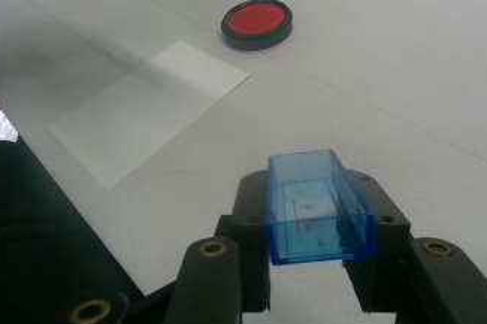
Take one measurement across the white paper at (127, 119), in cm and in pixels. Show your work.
Physical size ≈ 14.5 cm
Edges: (78, 158), (210, 55)
Apparent size = √((210 − 78)² + (158 − 55)²) = 167 px
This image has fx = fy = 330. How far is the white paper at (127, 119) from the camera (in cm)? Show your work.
Distance from the camera = focal length × physical size ÷ apparent size = 330 × 14.5 ÷ 167 = 28.7 cm
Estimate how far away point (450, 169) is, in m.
0.20
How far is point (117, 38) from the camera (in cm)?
34.5
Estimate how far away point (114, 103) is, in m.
0.28
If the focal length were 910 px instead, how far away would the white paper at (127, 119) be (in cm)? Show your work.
Distance from the camera = focal length × physical size ÷ apparent size = 910 × 14.5 ÷ 167 = 79.0 cm
